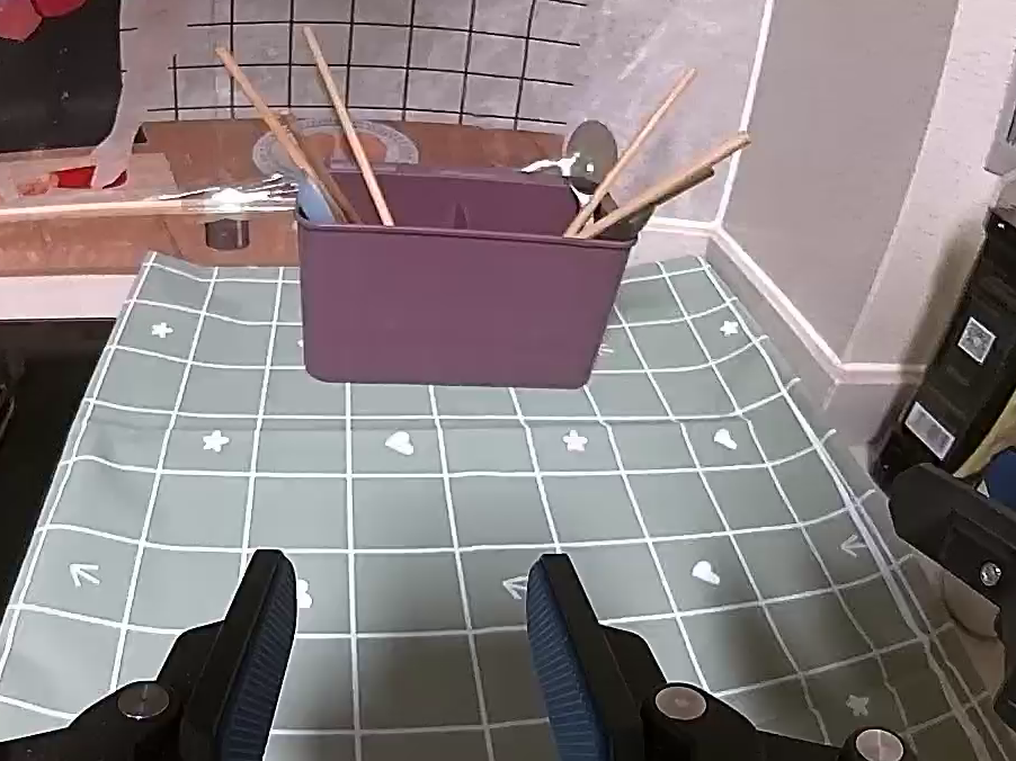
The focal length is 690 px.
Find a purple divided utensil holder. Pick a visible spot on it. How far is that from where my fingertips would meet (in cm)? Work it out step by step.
Where the fingertips would meet: at (406, 567), depth ≈ 13.1 cm
Purple divided utensil holder: at (475, 289), depth ≈ 37.5 cm
Ahead = object depth - fingertip depth = 37.5 - 13.1 = 24.4 cm
Right of the fingertips ≈ 3.7 cm
Down from the fingertips ≈ -8.8 cm
Straight-line distance = sqrt(ahead^2 + right^2 + down^2) = sqrt(24.4^2 + 3.7^2 + (-8.8)^2) = 26.2 cm
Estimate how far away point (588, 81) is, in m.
0.451
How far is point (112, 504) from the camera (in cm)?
31.5
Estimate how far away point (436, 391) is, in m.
0.413
